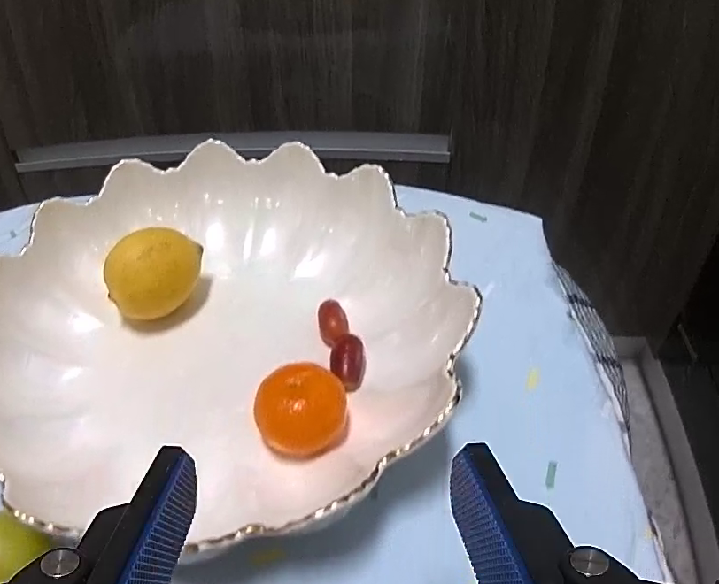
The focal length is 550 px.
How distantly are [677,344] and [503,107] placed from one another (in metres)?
0.475

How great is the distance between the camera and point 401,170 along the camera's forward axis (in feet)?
2.153

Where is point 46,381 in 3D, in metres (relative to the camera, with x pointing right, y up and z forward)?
(-0.182, -0.052, 0.280)

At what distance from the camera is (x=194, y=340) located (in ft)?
1.040

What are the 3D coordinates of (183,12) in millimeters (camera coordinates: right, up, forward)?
(-185, 306, 517)

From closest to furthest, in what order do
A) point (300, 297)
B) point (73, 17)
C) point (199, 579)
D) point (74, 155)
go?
point (199, 579) → point (300, 297) → point (73, 17) → point (74, 155)

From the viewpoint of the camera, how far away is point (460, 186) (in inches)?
26.44

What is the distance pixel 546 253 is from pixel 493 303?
6.2 cm

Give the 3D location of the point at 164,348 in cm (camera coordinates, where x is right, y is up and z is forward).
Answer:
(-11.7, -3.3, 31.2)

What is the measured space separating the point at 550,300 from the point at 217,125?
1.480ft

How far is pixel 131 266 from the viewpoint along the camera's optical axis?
11.52 inches

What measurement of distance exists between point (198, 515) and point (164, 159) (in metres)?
0.508

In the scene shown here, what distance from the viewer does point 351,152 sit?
2.074 feet

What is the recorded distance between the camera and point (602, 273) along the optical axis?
76.3 centimetres

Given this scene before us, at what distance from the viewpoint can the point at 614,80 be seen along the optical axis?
0.558 metres

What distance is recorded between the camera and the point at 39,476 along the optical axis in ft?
0.708

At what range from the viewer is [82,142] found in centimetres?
62.2

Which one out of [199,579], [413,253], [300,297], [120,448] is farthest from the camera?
[300,297]

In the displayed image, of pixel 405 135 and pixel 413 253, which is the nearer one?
pixel 413 253

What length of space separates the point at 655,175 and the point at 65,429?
27.99 inches

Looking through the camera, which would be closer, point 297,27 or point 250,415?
point 250,415

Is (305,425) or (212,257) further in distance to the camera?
(212,257)

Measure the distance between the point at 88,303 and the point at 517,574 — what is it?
32.3 cm
